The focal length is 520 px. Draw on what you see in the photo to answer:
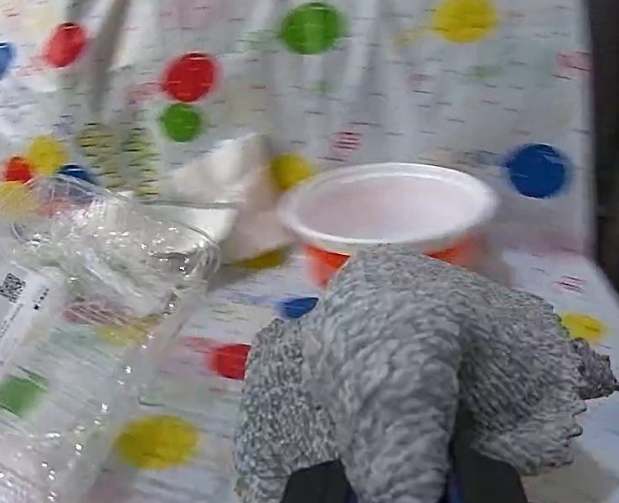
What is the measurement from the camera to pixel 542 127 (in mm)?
365

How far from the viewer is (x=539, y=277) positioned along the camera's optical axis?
36.8 cm

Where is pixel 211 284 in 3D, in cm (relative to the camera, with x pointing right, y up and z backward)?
(-7.9, -2.6, -41.2)

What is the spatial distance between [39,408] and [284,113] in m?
0.284

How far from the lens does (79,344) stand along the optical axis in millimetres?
348

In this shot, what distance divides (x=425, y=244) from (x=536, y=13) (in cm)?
21.2

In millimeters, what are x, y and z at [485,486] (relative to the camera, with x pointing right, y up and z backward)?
(29, -40, -78)

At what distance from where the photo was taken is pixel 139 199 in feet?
1.509

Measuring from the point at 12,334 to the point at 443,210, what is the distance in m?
0.356

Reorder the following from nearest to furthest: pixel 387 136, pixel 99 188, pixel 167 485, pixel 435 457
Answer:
pixel 435 457
pixel 167 485
pixel 387 136
pixel 99 188

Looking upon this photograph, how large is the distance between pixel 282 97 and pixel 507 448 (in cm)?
34.8

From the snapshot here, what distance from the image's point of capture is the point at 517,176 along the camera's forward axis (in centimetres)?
38.6

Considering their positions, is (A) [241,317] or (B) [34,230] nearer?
(A) [241,317]

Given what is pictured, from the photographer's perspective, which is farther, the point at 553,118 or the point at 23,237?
the point at 23,237

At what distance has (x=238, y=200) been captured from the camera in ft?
1.380

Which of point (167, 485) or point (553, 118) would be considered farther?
point (553, 118)

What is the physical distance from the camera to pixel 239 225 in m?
0.425

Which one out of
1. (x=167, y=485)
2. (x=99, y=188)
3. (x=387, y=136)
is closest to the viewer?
(x=167, y=485)

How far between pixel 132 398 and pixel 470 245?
233 mm

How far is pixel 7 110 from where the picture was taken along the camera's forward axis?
16.70 inches

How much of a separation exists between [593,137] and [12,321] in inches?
19.00

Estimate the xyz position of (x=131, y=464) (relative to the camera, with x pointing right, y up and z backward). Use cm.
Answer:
(-10.1, -11.1, -25.2)

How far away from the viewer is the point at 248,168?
0.420 meters
